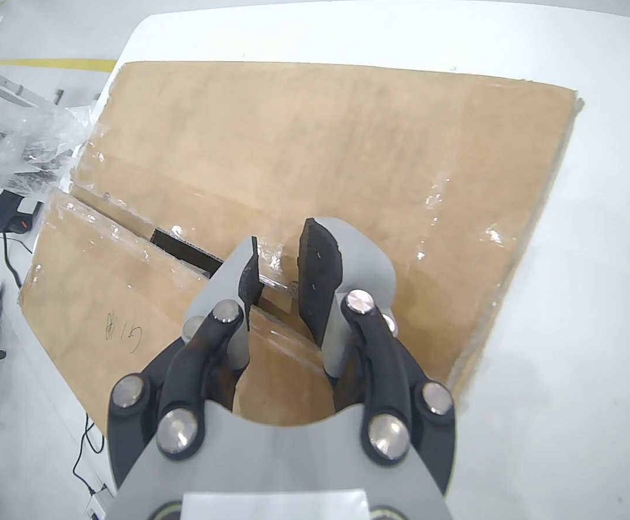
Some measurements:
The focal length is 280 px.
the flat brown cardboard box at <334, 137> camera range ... 13 cm.
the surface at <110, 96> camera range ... 21 cm.
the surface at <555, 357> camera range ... 21 cm.
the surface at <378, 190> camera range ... 12 cm.
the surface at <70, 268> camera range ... 19 cm.
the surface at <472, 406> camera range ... 23 cm.
